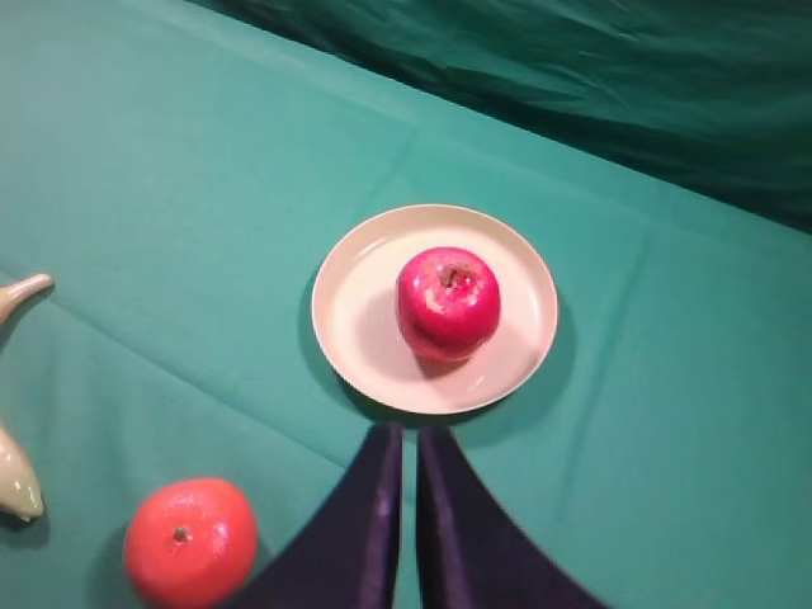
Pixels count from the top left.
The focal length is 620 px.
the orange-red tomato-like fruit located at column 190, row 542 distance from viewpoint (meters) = 0.350
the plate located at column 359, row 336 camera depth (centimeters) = 47.6
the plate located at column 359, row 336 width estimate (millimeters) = 184
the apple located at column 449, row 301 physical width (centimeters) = 7.1
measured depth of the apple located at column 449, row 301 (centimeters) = 41.2
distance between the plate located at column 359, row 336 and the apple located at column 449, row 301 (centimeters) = 9.5
